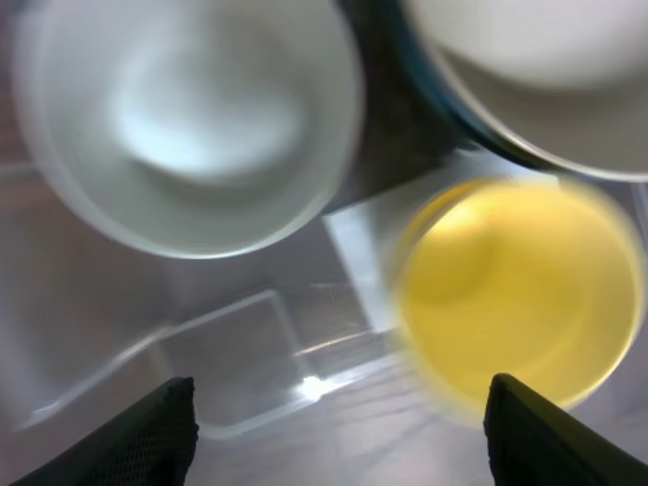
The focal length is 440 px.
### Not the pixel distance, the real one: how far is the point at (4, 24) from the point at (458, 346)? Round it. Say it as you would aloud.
ten inches

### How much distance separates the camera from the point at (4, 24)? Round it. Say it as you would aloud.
nine inches

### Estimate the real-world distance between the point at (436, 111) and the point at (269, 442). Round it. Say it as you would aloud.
eight inches

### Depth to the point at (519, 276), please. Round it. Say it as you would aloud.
seven inches

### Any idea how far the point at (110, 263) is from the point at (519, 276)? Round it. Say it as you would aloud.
eight inches

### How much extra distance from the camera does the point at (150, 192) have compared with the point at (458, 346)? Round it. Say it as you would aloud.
one inch

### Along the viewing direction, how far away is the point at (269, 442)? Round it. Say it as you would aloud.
ten inches

